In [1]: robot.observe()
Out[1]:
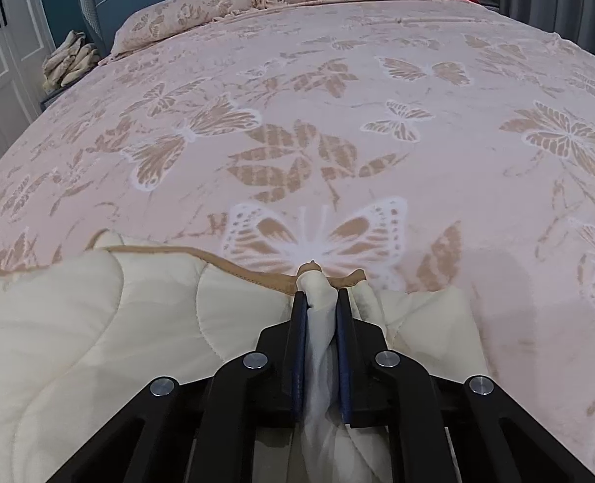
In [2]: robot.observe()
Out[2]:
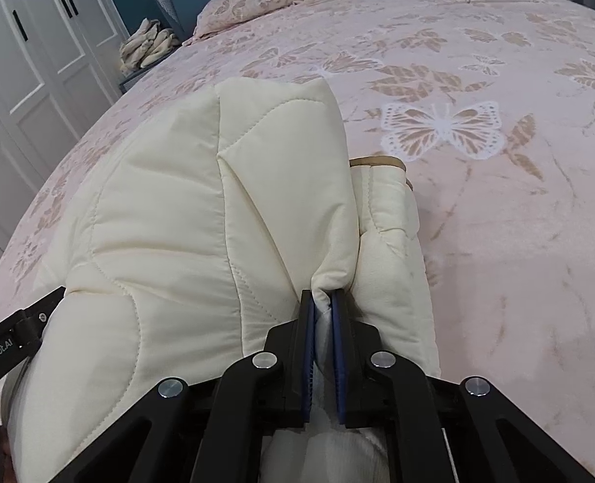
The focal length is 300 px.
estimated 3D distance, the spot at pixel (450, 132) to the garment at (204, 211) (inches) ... 7.5
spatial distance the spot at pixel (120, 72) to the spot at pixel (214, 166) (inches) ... 82.6
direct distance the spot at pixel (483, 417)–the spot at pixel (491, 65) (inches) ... 14.6
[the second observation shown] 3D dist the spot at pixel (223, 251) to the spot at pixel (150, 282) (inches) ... 1.3
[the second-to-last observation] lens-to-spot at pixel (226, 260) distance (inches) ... 6.7
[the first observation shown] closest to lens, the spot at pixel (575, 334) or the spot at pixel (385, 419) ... spot at pixel (385, 419)
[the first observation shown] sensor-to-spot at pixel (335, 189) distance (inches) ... 7.6
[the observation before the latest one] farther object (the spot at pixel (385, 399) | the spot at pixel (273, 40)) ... spot at pixel (273, 40)
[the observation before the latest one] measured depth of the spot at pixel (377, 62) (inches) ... 13.6
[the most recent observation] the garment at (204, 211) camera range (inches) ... 5.0
